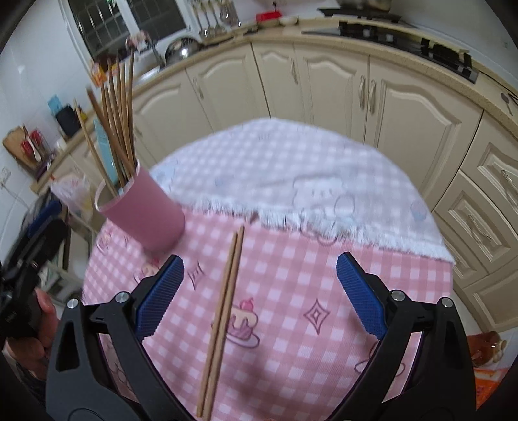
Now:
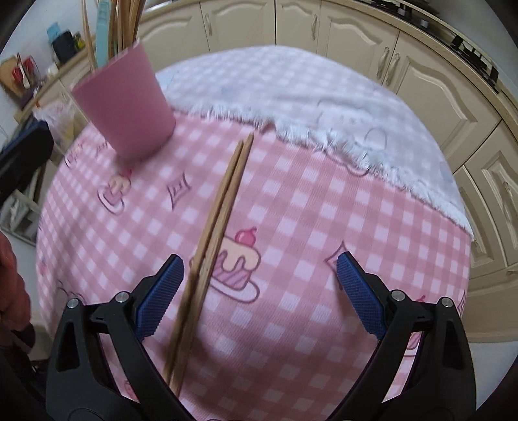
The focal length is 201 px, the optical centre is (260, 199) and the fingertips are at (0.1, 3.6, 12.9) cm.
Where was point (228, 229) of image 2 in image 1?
[234, 301]
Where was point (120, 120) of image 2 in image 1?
[143, 229]
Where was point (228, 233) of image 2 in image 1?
[235, 304]
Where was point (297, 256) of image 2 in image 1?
[283, 314]
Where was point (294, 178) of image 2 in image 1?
[277, 257]
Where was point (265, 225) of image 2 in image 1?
[259, 295]
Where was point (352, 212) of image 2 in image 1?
[323, 276]
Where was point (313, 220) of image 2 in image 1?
[293, 287]
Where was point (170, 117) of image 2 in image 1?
[179, 214]
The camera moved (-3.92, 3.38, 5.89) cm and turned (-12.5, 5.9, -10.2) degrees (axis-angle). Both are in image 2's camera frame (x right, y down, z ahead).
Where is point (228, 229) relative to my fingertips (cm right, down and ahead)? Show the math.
Same point in image 1: (234, 301)
Lens distortion: too large to triangulate
Depth by eye ≈ 14.6 cm
Right of the camera = (x - centre x) * depth / focal length = (228 - 260) * 14.6 / 201 = -2.3 cm
Down from the camera = (y - centre y) * depth / focal length = (229 - 199) * 14.6 / 201 = 2.2 cm
Offset = (right, down, depth) - fingertips = (-2.3, 2.2, 14.6) - (0.1, 3.6, 12.9) = (-2.4, -1.4, 1.7) cm
Would closing now pinch that exact spot? no
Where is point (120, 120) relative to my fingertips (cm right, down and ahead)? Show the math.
Same point in image 1: (143, 229)
Lens distortion: too large to triangulate
Depth by eye ≈ 13.5 cm
Right of the camera ≈ -12.4 cm
Down from the camera ≈ -7.0 cm
Offset = (right, down, depth) - fingertips = (-12.4, -7.0, 13.5) - (0.1, 3.6, 12.9) = (-12.5, -10.6, 0.6) cm
Would closing now pinch that exact spot? no
